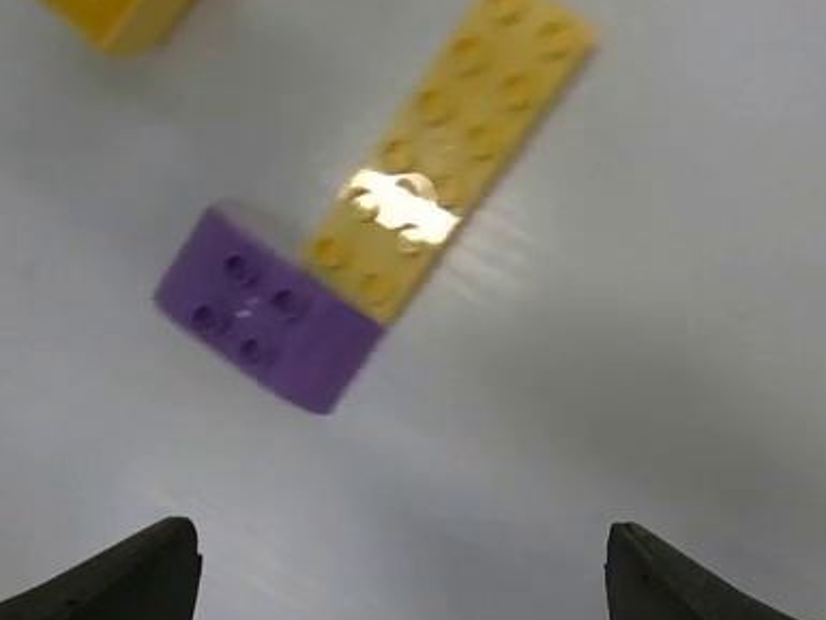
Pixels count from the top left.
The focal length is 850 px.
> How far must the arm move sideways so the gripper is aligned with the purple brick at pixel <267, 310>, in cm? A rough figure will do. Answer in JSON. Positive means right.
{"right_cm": -4}
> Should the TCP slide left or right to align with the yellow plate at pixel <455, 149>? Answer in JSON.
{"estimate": "right"}
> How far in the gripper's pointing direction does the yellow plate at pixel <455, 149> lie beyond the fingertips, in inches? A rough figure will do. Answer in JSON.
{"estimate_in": 5}
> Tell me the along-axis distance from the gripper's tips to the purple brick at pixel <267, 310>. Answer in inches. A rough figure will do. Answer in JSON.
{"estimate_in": 4}
